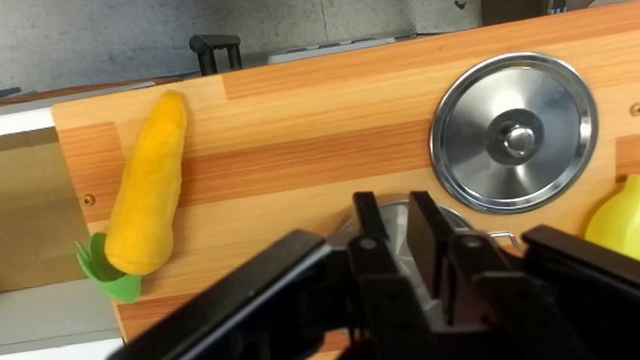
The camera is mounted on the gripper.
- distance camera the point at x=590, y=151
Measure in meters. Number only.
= 0.28
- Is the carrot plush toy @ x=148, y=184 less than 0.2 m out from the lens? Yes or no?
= no
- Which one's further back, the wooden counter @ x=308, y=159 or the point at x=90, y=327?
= point at x=90, y=327
